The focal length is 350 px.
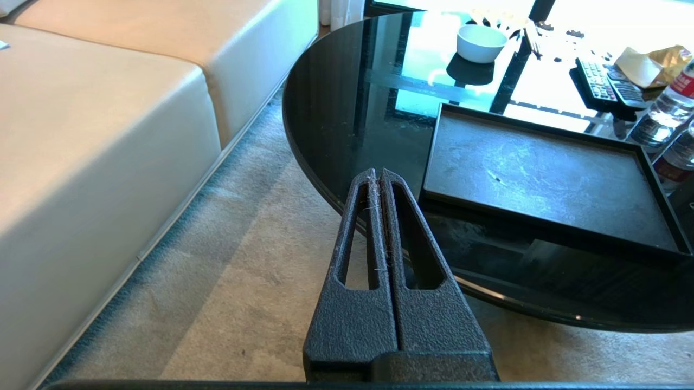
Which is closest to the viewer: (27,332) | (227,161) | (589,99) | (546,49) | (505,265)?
(505,265)

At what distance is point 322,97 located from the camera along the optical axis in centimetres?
67.5

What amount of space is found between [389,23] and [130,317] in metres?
0.97

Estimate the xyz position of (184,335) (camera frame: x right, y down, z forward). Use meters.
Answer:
(-0.362, 0.303, 0.785)

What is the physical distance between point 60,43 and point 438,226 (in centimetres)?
95.0

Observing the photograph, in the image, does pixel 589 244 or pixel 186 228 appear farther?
pixel 186 228

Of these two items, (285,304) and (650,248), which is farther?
(285,304)

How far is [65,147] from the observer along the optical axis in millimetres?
562

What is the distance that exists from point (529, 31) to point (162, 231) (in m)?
1.11

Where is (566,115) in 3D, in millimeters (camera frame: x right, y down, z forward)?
(443, -171, 704)

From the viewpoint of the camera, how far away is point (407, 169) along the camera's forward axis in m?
0.55

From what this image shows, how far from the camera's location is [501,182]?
0.54m

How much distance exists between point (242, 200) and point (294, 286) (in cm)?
34.9

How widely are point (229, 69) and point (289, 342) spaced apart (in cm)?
69.6

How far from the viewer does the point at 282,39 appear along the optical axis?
47.64 inches

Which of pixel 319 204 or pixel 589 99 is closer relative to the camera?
pixel 589 99

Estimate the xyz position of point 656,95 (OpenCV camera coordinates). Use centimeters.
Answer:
(69.2, -23.4, 77.7)

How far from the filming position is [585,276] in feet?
1.45

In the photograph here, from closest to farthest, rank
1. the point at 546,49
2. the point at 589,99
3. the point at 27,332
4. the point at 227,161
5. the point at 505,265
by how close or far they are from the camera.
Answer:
1. the point at 505,265
2. the point at 27,332
3. the point at 589,99
4. the point at 546,49
5. the point at 227,161

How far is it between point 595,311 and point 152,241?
0.81 meters

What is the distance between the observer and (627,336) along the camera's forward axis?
0.84 metres

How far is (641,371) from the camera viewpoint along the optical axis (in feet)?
2.60

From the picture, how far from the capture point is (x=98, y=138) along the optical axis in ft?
1.92
